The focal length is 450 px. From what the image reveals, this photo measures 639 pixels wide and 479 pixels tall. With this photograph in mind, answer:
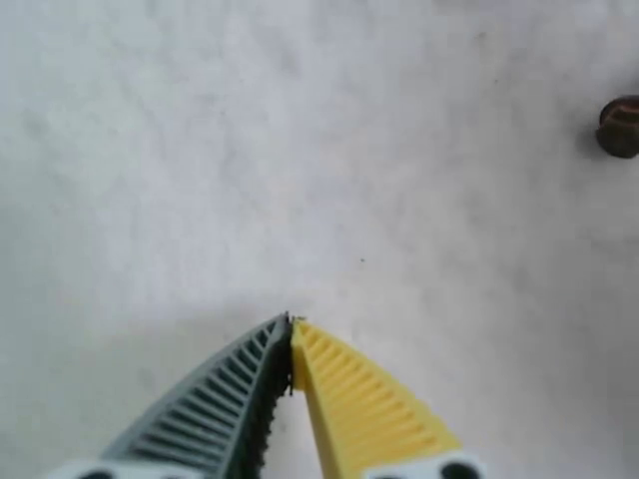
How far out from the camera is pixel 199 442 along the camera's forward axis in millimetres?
83

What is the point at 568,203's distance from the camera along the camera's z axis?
13.8cm

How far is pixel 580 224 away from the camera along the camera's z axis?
5.38 inches

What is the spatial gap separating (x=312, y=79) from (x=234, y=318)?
8.2cm

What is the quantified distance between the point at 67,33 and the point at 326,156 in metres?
0.10

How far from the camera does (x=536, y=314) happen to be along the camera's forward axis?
0.437ft

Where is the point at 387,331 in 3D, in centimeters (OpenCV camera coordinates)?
(2.0, 2.7, 13.5)

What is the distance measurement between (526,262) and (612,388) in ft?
0.14

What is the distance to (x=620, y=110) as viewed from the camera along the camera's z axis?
0.439 ft

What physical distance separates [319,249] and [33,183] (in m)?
0.10

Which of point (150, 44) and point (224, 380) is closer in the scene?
point (224, 380)

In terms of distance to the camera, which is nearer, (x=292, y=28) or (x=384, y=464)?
(x=384, y=464)

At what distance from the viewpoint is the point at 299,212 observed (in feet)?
0.47

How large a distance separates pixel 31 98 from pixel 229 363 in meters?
0.12

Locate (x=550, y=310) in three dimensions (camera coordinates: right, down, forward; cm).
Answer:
(6.7, 2.1, 13.3)

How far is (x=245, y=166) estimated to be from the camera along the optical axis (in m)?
0.15

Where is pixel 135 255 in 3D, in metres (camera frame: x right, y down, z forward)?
(-0.060, 0.005, 0.145)

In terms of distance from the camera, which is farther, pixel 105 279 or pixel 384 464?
pixel 105 279

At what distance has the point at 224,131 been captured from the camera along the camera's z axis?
15.0 cm

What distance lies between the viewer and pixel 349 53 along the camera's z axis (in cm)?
15.1

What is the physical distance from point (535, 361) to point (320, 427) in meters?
0.07
